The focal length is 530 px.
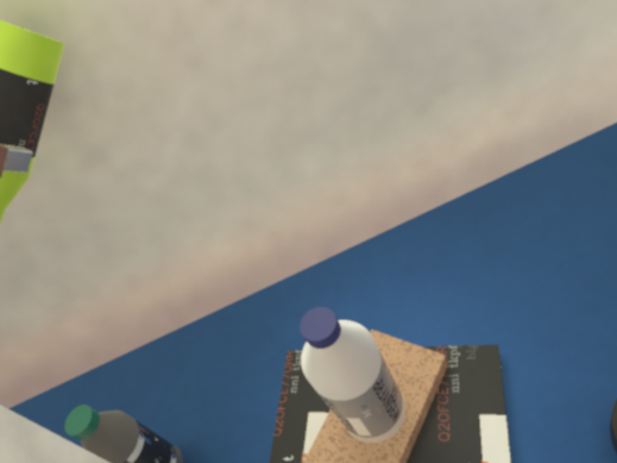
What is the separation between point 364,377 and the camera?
435 millimetres

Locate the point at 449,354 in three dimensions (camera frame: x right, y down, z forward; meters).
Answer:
(0.151, 0.131, 0.577)

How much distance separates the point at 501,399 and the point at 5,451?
42.9 centimetres

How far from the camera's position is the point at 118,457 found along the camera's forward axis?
0.532 metres

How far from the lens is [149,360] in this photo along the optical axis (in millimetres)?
734

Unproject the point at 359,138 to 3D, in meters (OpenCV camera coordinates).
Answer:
(0.071, -0.130, 0.749)

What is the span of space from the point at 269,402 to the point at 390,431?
0.567 ft

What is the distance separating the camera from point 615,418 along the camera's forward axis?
47.6 cm

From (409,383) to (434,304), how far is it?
0.411 feet

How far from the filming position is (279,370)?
65.5 cm

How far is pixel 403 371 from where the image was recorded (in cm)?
55.9

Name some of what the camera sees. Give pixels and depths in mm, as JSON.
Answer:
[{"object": "bottle", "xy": [126, 444], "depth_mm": 536}]

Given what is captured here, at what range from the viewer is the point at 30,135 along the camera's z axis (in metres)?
0.506

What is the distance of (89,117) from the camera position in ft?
2.017

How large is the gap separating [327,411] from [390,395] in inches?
4.73
